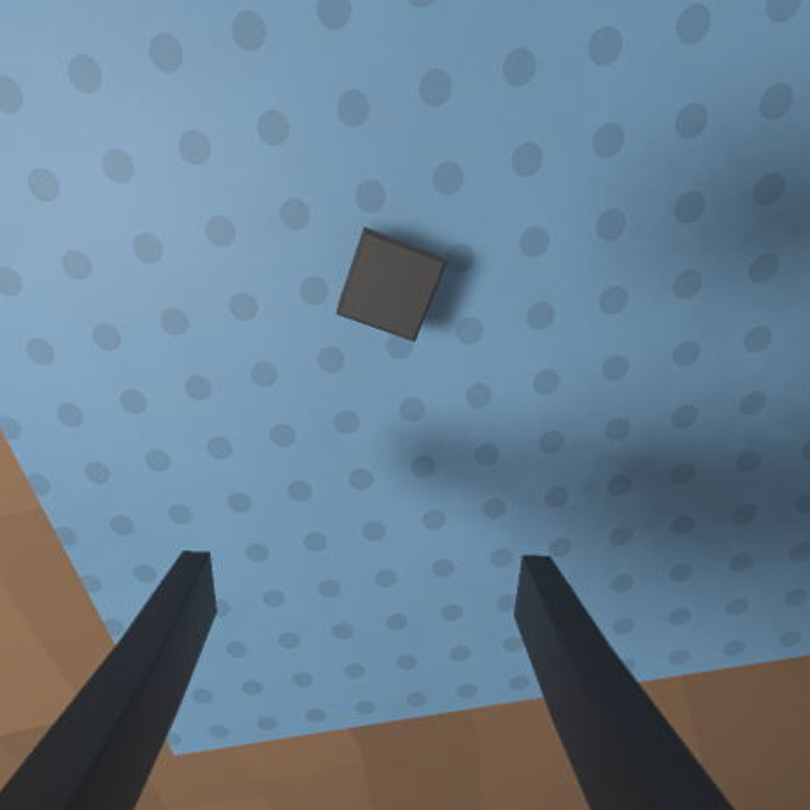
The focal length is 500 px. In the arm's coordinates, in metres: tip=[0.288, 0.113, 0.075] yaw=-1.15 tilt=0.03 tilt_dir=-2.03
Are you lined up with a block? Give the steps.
Block: pixel (390, 284)
Where the gripper would land: (363, 420)
Error right in the image ≈ 0.007 m
Error up in the image ≈ 0.050 m
Image right, in the arm's axes = (cos(yaw), sin(yaw)) = (cos(-1.15), sin(-1.15)) = (0.408, -0.913)
Image up, in the arm's axes = (-sin(yaw), cos(yaw)) = (0.913, 0.408)
Move = error right × image right + error up × image up = 0.007 × (0.408, -0.913) + 0.050 × (0.913, 0.408) = (0.049, 0.014) m
Target = tip + move = (0.288, 0.113) + (0.049, 0.014) = (0.337, 0.127) m
Distance to move = √(0.049² + 0.014²) = 0.051 m
Lined up (within 0.02 m)? 0.051 ≥ 0.02, so no
